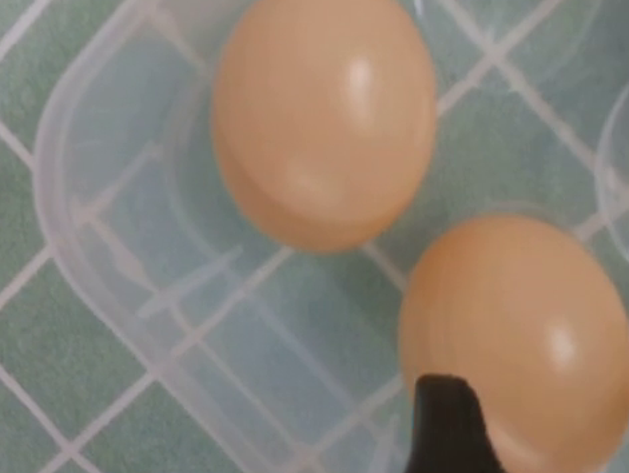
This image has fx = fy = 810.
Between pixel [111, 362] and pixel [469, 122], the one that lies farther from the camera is pixel [111, 362].
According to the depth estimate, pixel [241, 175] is 16 cm from the camera.
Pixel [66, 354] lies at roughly 24 cm from the camera.
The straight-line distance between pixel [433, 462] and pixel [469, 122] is 12 cm.
